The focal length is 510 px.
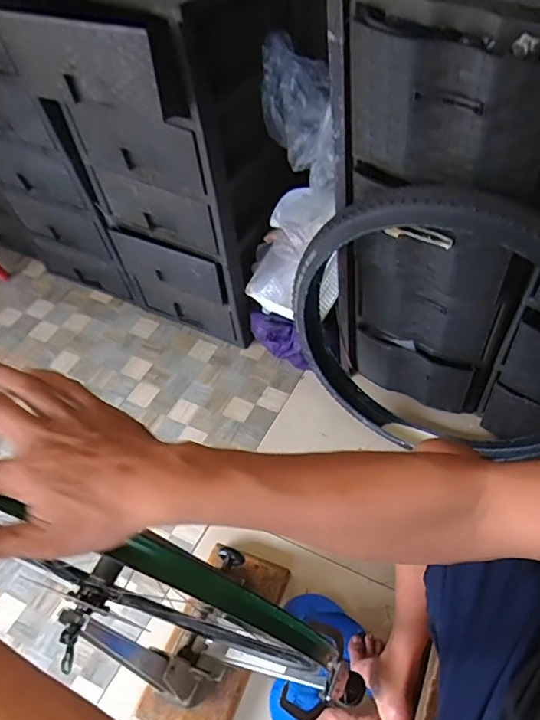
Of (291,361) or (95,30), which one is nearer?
(95,30)

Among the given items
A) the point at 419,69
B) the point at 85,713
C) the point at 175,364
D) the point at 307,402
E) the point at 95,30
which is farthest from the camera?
the point at 175,364

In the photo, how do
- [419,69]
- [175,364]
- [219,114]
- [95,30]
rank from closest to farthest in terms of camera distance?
[419,69] < [95,30] < [219,114] < [175,364]

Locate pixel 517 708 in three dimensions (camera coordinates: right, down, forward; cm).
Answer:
(23.4, 33.2, 40.4)

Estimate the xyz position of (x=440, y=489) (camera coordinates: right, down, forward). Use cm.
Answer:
(11.7, 9.1, 32.8)

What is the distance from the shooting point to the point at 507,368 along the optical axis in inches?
40.19

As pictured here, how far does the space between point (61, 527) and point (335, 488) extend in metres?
0.17

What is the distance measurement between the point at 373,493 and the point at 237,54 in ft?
3.46

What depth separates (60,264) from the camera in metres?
1.75

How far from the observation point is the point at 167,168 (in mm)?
1180

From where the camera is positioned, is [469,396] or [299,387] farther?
[299,387]

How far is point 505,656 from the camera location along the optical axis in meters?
0.46

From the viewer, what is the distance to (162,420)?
1.40 m

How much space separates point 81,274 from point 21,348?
0.28m

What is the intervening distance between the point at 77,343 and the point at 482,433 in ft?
3.87

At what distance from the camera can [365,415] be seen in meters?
1.23

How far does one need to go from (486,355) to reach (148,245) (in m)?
0.85

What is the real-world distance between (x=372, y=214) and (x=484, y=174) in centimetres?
17.5

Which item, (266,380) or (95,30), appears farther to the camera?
(266,380)

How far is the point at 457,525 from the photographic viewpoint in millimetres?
332

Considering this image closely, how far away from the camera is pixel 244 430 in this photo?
4.387ft

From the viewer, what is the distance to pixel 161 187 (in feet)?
4.10

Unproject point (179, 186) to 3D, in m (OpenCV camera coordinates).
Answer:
(-0.174, -0.339, 1.200)
